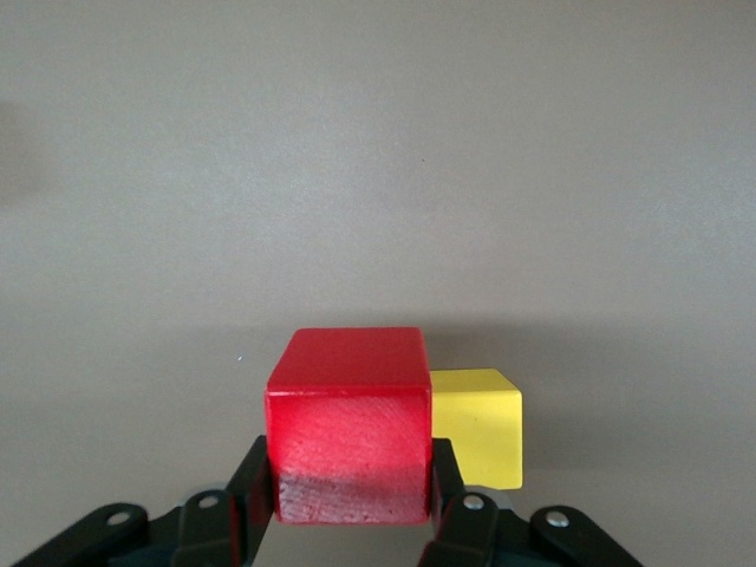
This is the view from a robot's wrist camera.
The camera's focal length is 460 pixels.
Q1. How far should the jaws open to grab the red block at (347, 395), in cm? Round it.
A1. ~5 cm

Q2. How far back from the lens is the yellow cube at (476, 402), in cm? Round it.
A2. ~22 cm

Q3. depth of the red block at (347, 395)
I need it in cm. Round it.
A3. ~13 cm

